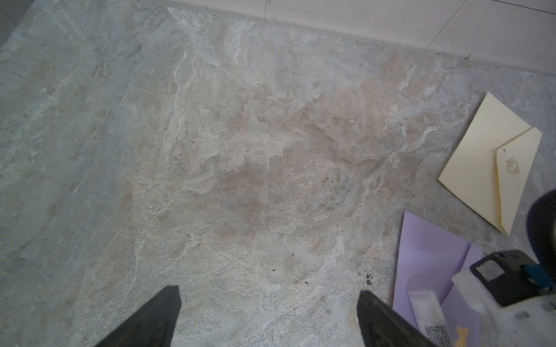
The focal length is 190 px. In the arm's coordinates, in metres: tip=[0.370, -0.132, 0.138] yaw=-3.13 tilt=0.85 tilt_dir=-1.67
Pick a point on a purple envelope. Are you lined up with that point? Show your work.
Purple envelope: pixel (430, 264)
Where the gripper would land if lowered vertically: (252, 279)
Error right in the picture ≈ 0.223 m
Error up in the picture ≈ 0.012 m
Picture right, in the arm's axes = (cos(yaw), sin(yaw)) = (cos(-3.13), sin(-3.13)) = (-1.000, -0.012)
Picture up, in the arm's axes = (-sin(yaw), cos(yaw)) = (0.012, -1.000)
Move = error right * picture right + error up * picture up = 0.223 * (-1.000, -0.012) + 0.012 * (0.012, -1.000) = (-0.223, -0.015) m
New position = tip + move = (0.370, -0.132) + (-0.223, -0.015) = (0.147, -0.147) m
Distance to move = sqrt((-0.223)^2 + (-0.015)^2) = 0.224 m
Lined up (within 0.02 m)? 0.224 >= 0.02, so no
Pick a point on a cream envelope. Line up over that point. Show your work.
Cream envelope: pixel (481, 162)
Where the gripper would land if lowered vertically: (252, 279)
Error right in the picture ≈ 0.351 m
Error up in the picture ≈ 0.149 m
Picture right, in the arm's axes = (cos(yaw), sin(yaw)) = (cos(-3.13), sin(-3.13)) = (-1.000, -0.012)
Picture up, in the arm's axes = (-sin(yaw), cos(yaw)) = (0.012, -1.000)
Move = error right * picture right + error up * picture up = 0.351 * (-1.000, -0.012) + 0.149 * (0.012, -1.000) = (-0.349, -0.153) m
New position = tip + move = (0.370, -0.132) + (-0.349, -0.153) = (0.021, -0.285) m
Distance to move = sqrt((-0.349)^2 + (-0.153)^2) = 0.381 m
Lined up already (within 0.02 m)? 0.381 >= 0.02, so no
